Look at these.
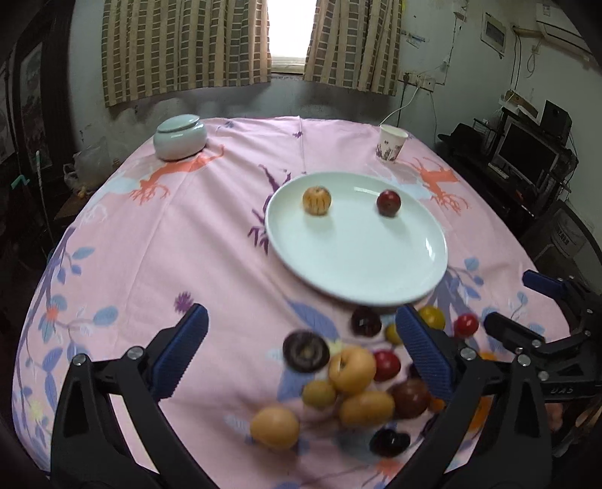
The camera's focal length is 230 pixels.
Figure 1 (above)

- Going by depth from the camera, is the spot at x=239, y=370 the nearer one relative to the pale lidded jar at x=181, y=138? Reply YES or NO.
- YES
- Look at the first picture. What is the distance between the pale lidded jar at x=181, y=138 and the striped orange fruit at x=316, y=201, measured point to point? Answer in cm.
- 36 centimeters
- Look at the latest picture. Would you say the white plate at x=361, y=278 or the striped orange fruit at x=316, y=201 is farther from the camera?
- the striped orange fruit
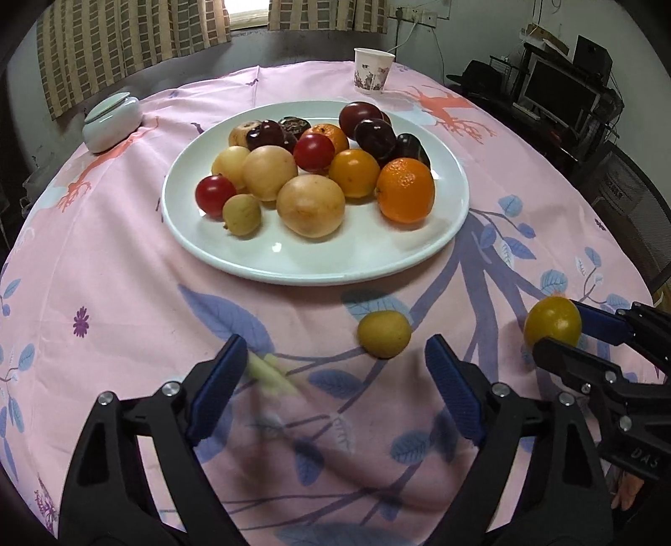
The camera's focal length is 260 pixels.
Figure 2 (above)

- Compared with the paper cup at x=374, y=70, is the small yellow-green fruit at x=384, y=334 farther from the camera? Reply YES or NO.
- NO
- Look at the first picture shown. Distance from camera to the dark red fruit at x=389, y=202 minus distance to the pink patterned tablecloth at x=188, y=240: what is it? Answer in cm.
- 5 centimeters
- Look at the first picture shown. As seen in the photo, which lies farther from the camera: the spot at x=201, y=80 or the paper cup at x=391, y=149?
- the spot at x=201, y=80
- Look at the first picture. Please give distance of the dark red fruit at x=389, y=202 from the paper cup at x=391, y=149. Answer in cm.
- 23 centimeters
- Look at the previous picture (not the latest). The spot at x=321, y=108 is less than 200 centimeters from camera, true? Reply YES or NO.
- YES
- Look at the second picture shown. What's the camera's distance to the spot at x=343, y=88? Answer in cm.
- 39 centimeters
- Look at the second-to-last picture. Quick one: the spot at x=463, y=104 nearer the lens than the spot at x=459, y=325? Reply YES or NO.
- NO
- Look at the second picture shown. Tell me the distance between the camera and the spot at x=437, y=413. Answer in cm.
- 11 centimeters
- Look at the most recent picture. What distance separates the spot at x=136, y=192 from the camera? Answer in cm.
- 21 centimeters
